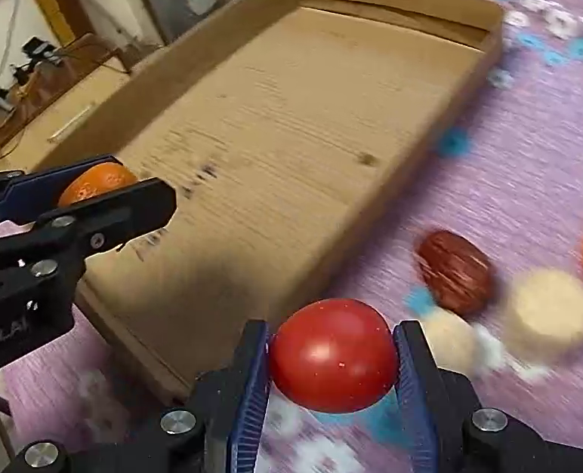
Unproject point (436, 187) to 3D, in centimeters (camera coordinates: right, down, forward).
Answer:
(7.6, -2.5, 23.4)

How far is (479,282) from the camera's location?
0.17m

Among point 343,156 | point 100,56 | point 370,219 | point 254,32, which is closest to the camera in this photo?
point 370,219

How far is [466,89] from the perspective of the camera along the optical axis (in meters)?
0.24

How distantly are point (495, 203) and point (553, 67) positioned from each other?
134mm

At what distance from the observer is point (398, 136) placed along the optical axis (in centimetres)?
26.0

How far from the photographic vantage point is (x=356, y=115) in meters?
0.28

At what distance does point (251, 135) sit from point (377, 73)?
9.6 centimetres

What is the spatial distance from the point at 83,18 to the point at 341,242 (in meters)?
2.01

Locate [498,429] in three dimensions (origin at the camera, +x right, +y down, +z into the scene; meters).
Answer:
(0.035, 0.034, 0.070)

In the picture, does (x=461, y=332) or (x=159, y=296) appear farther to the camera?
(x=159, y=296)

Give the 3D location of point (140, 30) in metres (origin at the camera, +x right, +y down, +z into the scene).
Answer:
(-0.725, -0.954, 1.955)

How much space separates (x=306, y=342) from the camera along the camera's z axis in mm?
108

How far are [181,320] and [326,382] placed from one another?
0.13 m

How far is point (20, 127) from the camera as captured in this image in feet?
4.92

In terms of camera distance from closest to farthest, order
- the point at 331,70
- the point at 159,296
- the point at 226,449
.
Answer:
the point at 226,449
the point at 159,296
the point at 331,70

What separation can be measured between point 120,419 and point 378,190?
0.16 meters

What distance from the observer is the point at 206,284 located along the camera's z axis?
230mm

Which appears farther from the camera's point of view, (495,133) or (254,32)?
(254,32)

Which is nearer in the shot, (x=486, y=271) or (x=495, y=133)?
(x=486, y=271)

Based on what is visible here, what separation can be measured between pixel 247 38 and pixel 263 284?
235 millimetres

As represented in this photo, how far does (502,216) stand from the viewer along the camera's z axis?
8.31 inches

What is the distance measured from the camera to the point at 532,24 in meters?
0.30
